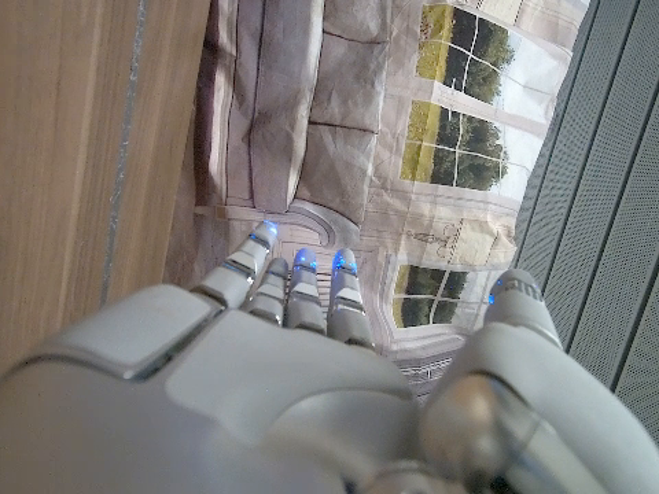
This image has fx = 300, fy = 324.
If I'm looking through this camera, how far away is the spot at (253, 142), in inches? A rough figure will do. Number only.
26
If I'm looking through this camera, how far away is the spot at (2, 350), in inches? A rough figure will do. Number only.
9
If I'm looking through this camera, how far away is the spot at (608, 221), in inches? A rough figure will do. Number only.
48
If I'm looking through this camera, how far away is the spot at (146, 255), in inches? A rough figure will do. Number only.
20
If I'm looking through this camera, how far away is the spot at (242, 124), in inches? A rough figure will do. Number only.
25
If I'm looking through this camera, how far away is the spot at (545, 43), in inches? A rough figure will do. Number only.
29
